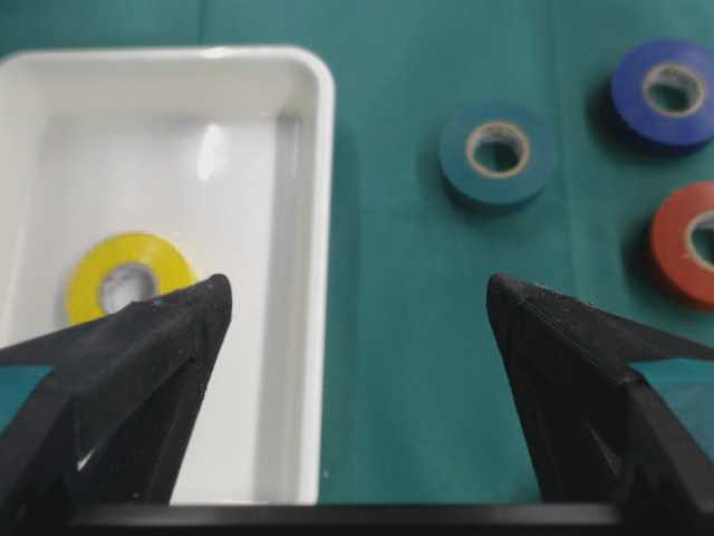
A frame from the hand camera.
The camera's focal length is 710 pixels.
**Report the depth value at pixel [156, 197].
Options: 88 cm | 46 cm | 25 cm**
46 cm

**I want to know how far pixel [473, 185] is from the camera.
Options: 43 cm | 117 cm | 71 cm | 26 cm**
43 cm

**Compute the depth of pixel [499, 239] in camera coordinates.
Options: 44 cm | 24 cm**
44 cm

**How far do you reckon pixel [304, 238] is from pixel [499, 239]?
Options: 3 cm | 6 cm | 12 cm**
12 cm

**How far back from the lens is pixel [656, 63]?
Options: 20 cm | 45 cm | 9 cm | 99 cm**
45 cm

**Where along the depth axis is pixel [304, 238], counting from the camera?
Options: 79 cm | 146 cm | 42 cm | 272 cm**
42 cm

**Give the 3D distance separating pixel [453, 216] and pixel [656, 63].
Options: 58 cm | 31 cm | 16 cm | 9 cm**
16 cm

